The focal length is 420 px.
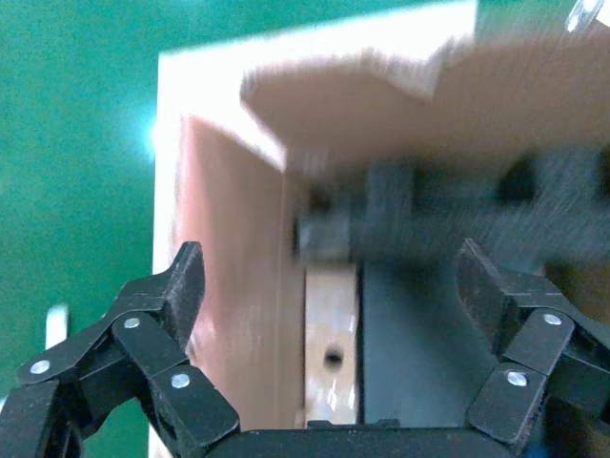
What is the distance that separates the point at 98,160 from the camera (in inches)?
21.70

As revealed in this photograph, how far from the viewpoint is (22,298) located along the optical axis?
545 millimetres

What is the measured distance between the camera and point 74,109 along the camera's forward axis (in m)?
0.556

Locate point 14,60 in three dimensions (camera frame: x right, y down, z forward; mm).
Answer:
(-397, -230, 562)

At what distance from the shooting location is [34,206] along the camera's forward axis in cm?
55.3

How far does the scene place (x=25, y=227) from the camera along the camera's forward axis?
0.552 meters

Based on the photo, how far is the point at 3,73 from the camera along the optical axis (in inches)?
22.09

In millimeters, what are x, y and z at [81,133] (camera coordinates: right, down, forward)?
(-301, -129, 554)

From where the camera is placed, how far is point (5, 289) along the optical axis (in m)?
0.546

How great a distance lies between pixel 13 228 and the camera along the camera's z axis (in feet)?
1.810

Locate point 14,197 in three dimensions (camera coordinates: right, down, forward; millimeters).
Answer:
(-392, -42, 554)

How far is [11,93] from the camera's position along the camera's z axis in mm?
560
